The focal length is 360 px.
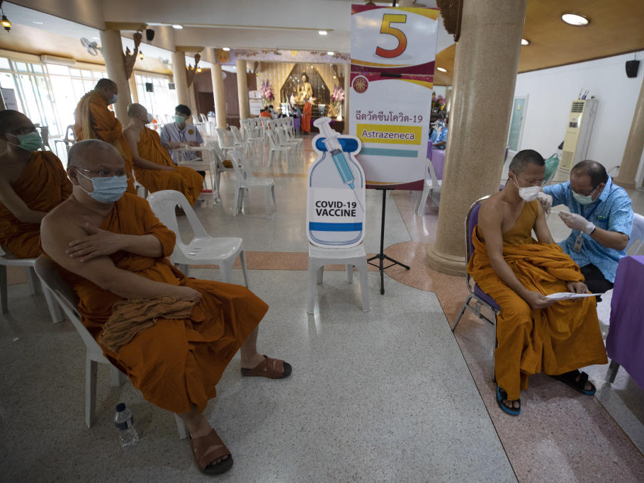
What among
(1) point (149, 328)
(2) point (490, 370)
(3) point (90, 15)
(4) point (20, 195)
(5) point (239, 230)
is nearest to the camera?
(1) point (149, 328)

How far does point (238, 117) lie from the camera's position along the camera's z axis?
1981 centimetres

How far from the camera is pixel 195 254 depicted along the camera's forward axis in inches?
92.2

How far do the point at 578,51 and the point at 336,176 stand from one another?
763cm

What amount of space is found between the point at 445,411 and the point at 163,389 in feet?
4.08

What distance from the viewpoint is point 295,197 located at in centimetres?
548

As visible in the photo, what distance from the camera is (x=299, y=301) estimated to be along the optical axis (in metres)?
2.61

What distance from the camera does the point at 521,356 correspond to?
5.51 ft

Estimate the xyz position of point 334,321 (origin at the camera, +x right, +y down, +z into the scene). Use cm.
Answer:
(8, 53, 237)

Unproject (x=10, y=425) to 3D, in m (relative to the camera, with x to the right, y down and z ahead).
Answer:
(-1.39, 0.82, 1.58)

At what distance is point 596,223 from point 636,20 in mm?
5378

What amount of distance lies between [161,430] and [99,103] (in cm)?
313

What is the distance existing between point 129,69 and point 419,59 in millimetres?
7607

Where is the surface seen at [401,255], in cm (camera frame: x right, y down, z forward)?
(76, 13, 342)

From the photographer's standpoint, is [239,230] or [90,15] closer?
[239,230]

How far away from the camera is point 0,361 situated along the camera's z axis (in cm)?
198

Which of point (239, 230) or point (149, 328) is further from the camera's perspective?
point (239, 230)

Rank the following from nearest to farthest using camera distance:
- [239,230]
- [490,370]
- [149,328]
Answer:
[149,328]
[490,370]
[239,230]

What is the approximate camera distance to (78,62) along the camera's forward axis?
11.9 metres

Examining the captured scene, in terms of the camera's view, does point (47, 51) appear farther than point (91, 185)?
Yes

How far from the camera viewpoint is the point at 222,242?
8.36 ft

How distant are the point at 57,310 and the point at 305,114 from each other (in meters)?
14.8

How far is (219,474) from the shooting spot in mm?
1380
